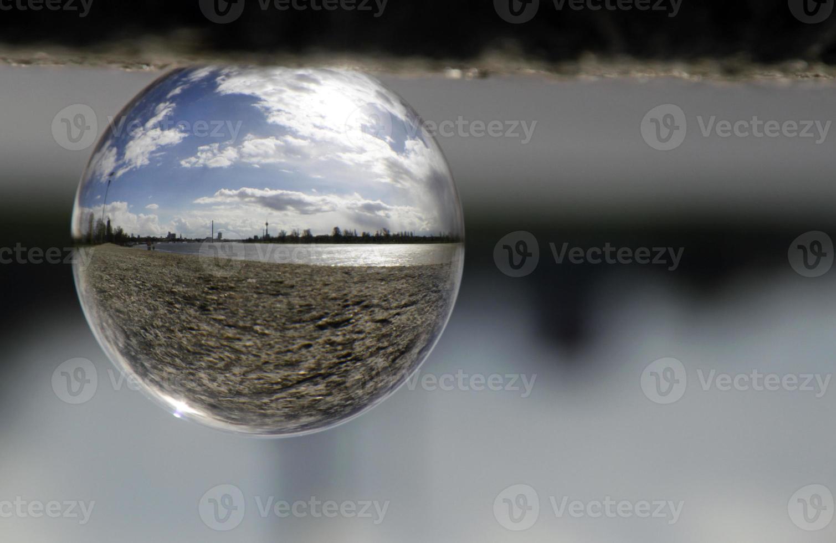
What's the depth to the glass orb at 266,244? [inches] Format: JSON
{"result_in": 6.4}
How far are pixel 236,306 and the glass orb at 266,244 from each other? [inches] Format: JSON
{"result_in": 0.6}
Camera-to-pixel 813,35 range? [inches] Format: JSON
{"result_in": 6.6}
Are the camera and pixel 236,306 separated by more than 10 in? Format: JSON
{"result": false}
Quick one: depth of pixel 77,3? [inches] Format: JSON
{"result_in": 6.5}
